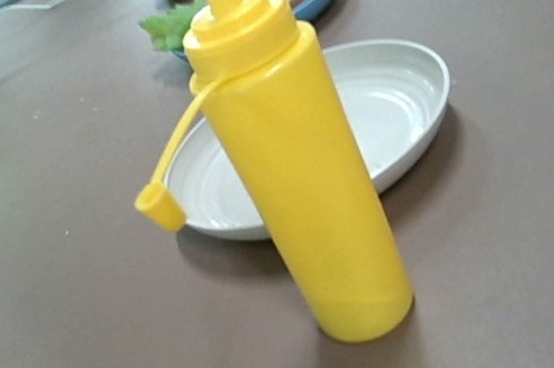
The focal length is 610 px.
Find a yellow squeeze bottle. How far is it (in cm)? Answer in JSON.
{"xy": [264, 88], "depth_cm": 19.6}
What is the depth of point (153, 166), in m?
0.504
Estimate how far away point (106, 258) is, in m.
0.428
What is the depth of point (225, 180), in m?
0.421
